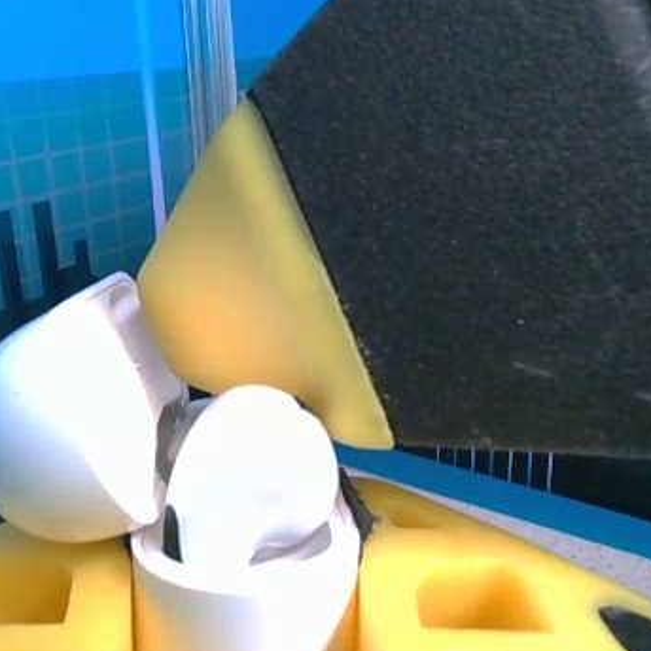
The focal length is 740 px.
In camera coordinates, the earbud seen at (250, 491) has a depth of 6.9 centimeters.
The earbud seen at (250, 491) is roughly 1.6 centimeters across.
